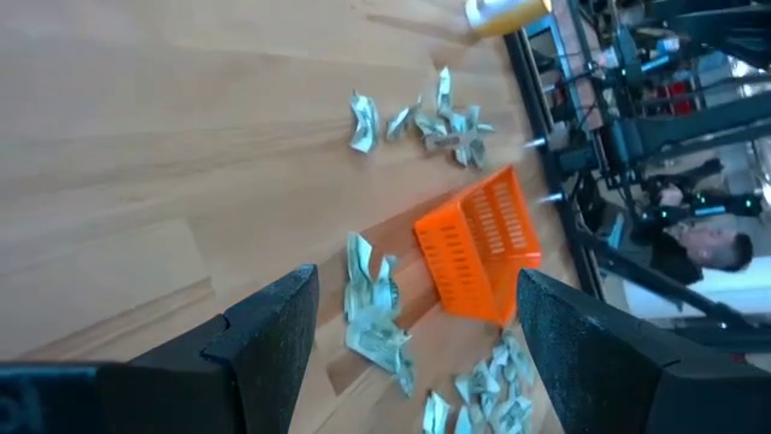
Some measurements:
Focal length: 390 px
How much further along its pointing direction must the tool tip go to reach the level of the orange tray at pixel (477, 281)?
Answer:
185 mm ahead.
The gripper needs to line up with the orange tray; what side-to-side move does that take?
Answer:
That's 62 mm right.
